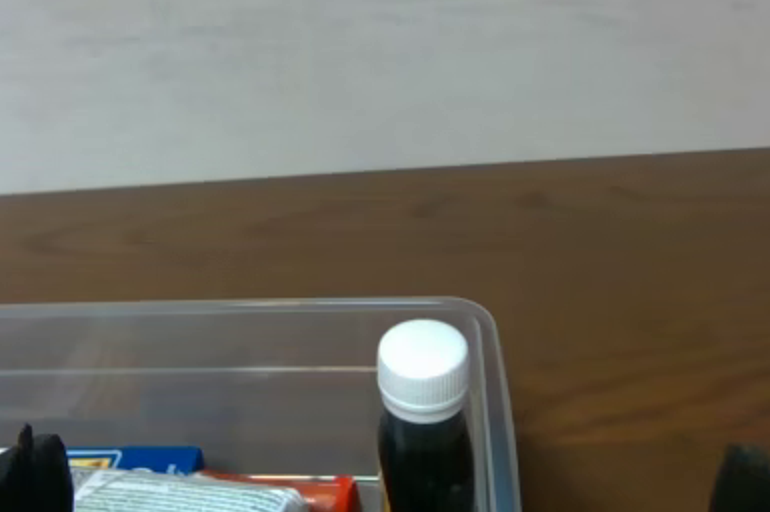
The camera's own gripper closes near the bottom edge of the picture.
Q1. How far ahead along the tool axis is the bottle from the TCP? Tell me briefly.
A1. About 8.5 centimetres.

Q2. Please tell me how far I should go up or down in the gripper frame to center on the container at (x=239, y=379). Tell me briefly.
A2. Move 9.4 centimetres down.

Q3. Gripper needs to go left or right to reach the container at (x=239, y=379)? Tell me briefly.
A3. left

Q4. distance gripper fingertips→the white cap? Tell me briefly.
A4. 10.4 centimetres, roughly.

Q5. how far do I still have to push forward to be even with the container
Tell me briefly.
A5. Approximately 16.0 centimetres.

